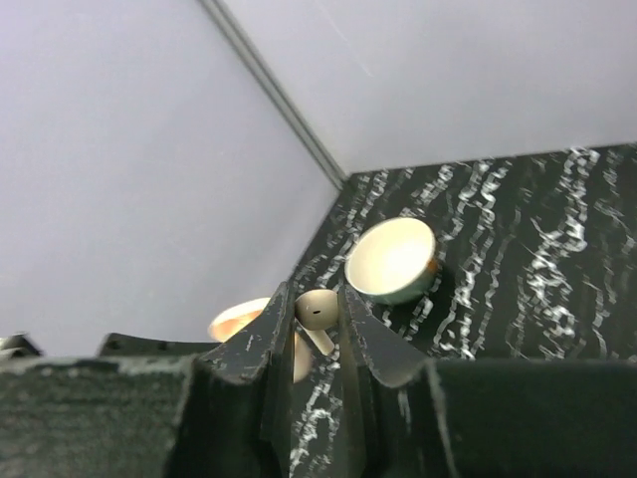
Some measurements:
Input: Estimate how far from the lens the spot at pixel (x=474, y=60) is. Tell me briefly.
Output: About 0.611 m from the camera.
Input: Tell me the distance from the viewpoint to the spot at pixel (x=148, y=354). Tell me briefly.
Output: Roughly 0.260 m.
Input: Depth-wise, the spot at pixel (x=447, y=256) or the spot at pixel (x=236, y=206): which comes first? Tell me briefly.
Output: The spot at pixel (x=447, y=256).
Input: how far the spot at pixel (x=212, y=283) from the spot at pixel (x=447, y=256)
Tell me briefly.
Output: Roughly 0.451 m.
